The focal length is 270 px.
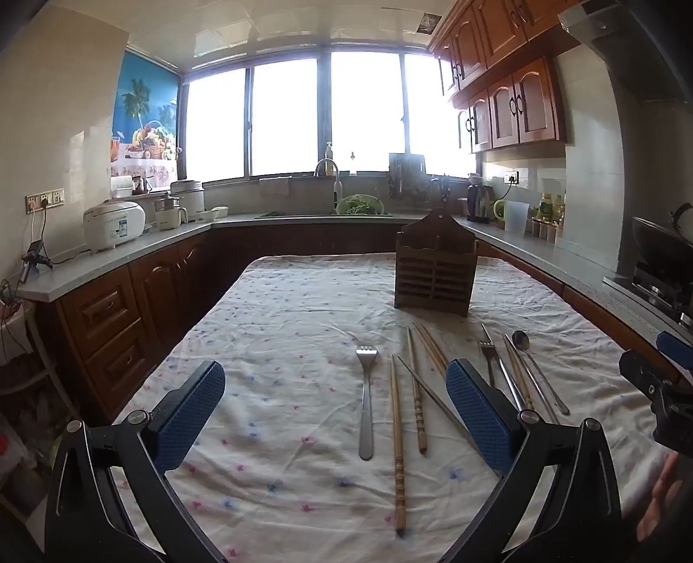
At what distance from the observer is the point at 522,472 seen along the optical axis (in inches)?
1.60

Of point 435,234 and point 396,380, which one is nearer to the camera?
point 396,380

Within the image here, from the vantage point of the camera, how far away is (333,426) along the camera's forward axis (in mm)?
235

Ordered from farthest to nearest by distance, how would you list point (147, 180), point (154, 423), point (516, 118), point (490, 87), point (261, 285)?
point (147, 180), point (490, 87), point (516, 118), point (261, 285), point (154, 423)

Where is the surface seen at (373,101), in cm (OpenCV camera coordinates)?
(33.1, -151.0, 182.9)

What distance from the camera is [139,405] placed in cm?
23.2

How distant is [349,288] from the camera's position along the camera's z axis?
587 millimetres

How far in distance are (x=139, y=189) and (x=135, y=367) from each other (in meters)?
1.250

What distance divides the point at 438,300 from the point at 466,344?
119 millimetres

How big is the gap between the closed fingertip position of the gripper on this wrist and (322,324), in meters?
0.307

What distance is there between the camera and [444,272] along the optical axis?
1.444 feet

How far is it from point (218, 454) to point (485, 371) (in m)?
0.326

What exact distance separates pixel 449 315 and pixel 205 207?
2.150 meters

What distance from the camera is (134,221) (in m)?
1.047

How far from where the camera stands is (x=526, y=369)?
11.20 inches

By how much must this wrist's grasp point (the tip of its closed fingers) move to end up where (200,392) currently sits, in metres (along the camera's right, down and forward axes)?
(-0.049, 0.006, -0.045)

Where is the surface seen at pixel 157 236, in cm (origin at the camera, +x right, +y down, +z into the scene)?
(-92.3, -25.1, 116.7)

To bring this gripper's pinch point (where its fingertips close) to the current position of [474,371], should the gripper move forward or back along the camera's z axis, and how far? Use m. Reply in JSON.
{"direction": "back", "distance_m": 0.040}

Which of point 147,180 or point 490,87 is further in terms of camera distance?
point 147,180

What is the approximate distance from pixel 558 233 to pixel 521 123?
1.910 feet

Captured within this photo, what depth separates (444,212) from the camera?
1.535 ft

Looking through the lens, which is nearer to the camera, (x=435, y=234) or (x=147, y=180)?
(x=435, y=234)

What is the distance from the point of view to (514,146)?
1053mm

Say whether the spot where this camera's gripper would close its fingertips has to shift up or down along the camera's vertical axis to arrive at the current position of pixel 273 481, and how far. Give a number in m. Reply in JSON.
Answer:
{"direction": "down", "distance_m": 0.129}

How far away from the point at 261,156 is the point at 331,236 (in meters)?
1.175

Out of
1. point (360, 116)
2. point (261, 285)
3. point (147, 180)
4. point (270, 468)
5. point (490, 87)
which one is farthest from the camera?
point (360, 116)

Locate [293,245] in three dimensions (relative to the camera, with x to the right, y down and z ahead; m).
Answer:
(-0.229, -0.218, 1.504)
